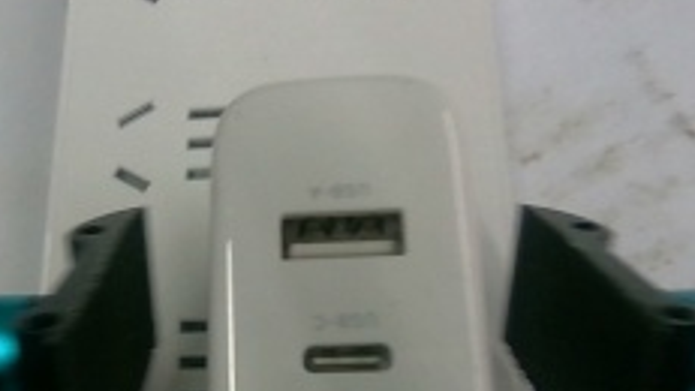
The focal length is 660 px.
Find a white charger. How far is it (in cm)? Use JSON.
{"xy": [350, 305], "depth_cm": 9.4}
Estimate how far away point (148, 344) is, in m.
0.10
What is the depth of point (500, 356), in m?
0.10
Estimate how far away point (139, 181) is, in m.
0.12
